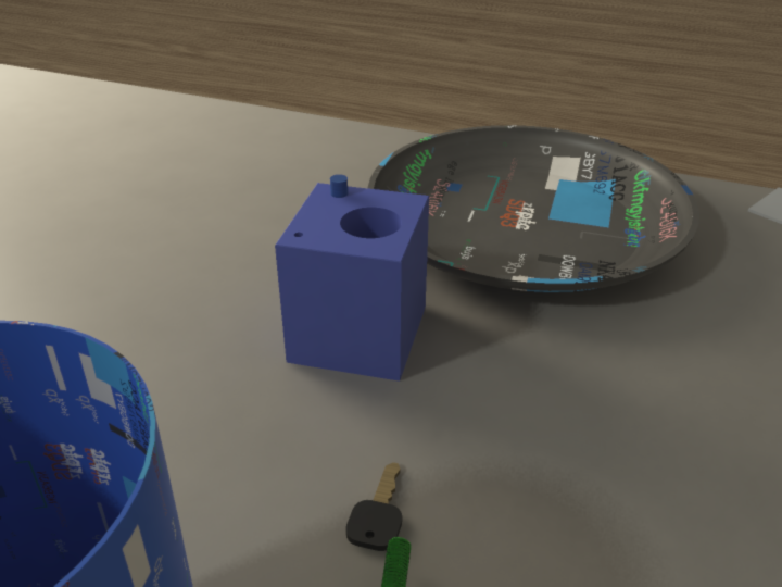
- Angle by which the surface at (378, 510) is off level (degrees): 0
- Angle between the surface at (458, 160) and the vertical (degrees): 61
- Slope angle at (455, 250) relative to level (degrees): 0
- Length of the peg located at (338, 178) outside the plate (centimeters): 1.0
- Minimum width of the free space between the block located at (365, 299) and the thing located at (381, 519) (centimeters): 6.1
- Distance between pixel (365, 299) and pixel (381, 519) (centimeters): 11.1
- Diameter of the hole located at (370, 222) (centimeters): 3.3
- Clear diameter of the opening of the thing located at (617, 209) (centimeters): 21.7
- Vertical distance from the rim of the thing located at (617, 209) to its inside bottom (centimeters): 2.4
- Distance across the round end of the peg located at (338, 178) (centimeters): 1.0
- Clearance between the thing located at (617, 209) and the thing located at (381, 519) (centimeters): 13.6
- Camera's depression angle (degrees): 35
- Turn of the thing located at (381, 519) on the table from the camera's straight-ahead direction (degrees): 15
